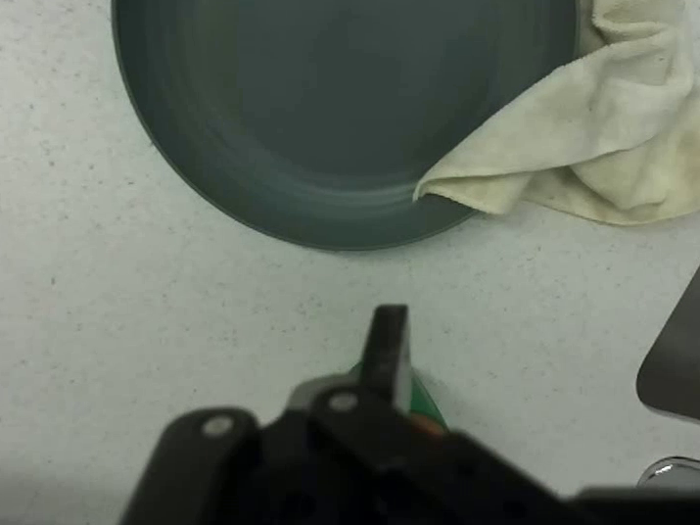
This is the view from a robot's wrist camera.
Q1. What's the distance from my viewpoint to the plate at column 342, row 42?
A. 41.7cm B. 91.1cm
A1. A

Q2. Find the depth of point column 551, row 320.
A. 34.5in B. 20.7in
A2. B

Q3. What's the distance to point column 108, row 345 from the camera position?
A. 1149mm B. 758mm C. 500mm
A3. C

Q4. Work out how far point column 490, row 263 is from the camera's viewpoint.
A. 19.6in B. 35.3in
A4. A

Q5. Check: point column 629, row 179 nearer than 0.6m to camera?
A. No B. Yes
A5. B

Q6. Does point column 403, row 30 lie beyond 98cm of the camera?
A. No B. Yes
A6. A

